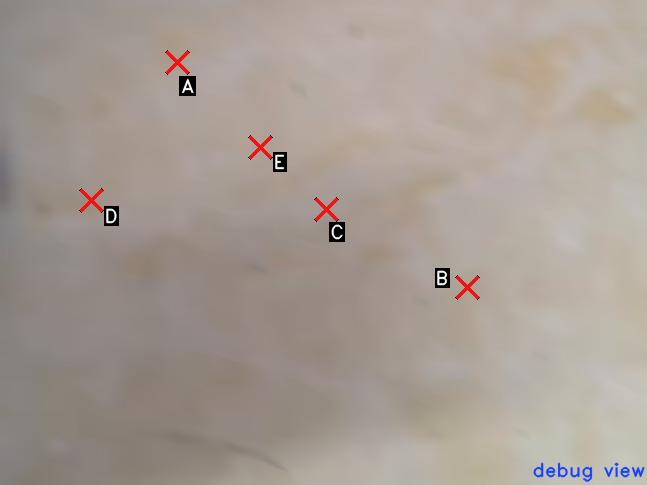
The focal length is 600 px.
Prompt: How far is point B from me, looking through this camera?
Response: Roughly 0.279 m.

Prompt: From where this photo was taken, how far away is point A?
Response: Roughly 0.340 m.

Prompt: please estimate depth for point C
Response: Roughly 0.300 m.

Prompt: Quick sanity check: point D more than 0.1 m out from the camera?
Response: Yes.

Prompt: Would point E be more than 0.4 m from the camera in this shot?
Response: No.

